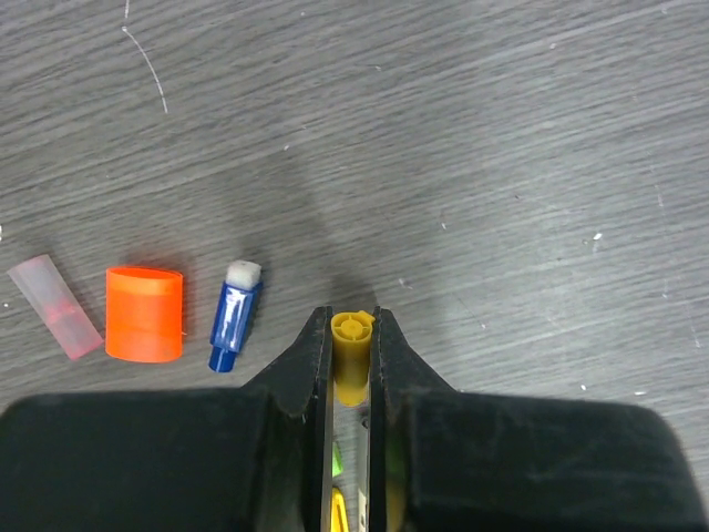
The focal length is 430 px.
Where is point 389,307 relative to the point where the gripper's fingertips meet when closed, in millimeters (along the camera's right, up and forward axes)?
(15, 3, 9)

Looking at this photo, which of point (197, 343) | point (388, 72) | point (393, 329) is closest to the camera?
point (393, 329)

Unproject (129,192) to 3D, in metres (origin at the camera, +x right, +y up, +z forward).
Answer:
(-0.080, 0.027, 0.153)

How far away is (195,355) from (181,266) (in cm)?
3.5

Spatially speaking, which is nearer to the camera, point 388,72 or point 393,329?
point 393,329

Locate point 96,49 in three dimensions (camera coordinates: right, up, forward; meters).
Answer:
(-0.085, 0.072, 0.142)

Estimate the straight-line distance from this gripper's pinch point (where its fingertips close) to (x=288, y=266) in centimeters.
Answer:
2.9

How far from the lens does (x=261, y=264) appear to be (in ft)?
0.516

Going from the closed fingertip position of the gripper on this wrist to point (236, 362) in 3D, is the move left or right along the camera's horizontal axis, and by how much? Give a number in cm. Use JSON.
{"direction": "left", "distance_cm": 4.3}

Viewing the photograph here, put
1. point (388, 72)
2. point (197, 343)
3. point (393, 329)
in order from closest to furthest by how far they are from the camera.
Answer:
point (393, 329)
point (388, 72)
point (197, 343)

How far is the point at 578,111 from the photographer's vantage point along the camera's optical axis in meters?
0.139

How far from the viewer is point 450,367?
0.163 metres

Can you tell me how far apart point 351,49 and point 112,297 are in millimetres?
116

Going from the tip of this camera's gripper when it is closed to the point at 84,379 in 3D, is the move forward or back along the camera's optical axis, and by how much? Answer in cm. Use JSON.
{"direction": "forward", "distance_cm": 2.2}

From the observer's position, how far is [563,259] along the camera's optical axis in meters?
0.151

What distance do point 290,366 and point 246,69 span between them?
10.1 cm

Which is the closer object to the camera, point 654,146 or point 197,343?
point 654,146

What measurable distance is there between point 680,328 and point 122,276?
0.648ft

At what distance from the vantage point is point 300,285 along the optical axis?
15.8 centimetres

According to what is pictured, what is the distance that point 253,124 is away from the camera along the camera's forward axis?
0.146 meters

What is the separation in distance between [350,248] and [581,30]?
0.330 ft

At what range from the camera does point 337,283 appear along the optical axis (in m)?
0.157

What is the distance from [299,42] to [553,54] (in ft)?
0.265

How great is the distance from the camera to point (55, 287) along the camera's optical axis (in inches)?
6.11

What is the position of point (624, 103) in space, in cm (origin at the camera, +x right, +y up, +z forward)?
(8.7, 5.3, 13.8)

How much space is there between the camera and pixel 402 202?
0.490ft
